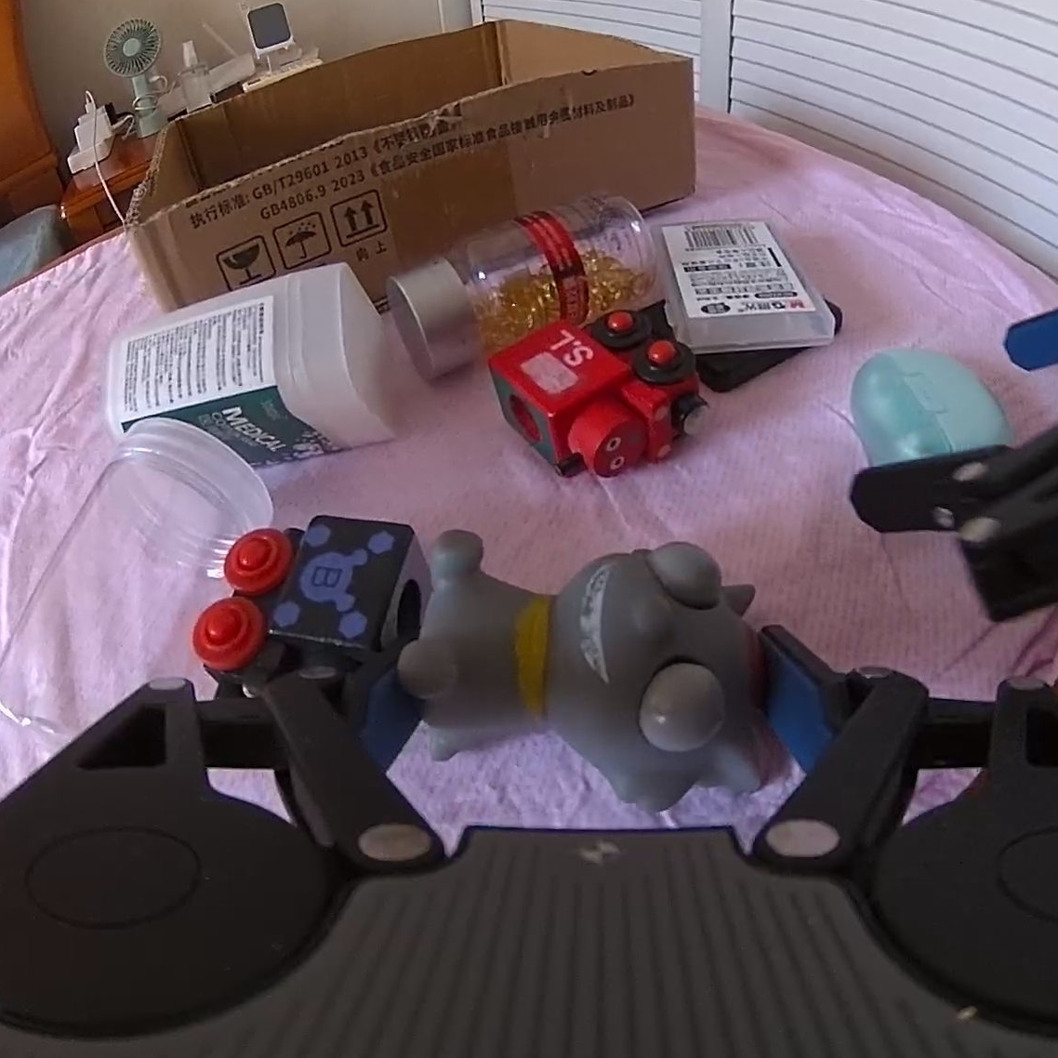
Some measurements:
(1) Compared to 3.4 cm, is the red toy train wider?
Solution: Yes.
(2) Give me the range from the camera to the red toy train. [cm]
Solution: ~19.6 cm.
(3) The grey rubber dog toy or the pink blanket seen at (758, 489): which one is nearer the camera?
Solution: The grey rubber dog toy.
